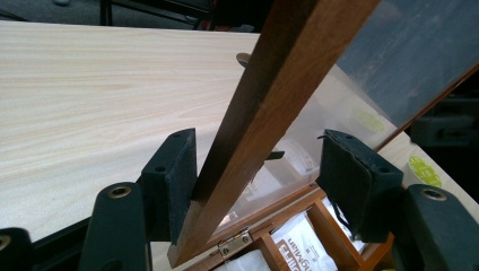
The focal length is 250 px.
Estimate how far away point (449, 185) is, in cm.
41.3
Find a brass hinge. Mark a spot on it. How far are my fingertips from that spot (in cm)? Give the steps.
Where the fingertips would meet: pixel (260, 152), depth ≈ 11.4 cm
Brass hinge: pixel (233, 244), depth ≈ 15.9 cm
Ahead = object depth − fingertip depth = 15.9 − 11.4 = 4.5 cm
Right of the fingertips ≈ -1.4 cm
Down from the fingertips ≈ 6.3 cm
Straight-line distance = √(ahead² + right² + down²) = √(4.5² + (-1.4)² + 6.3²) = 7.9 cm
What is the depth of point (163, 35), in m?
0.360
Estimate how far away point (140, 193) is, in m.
0.065
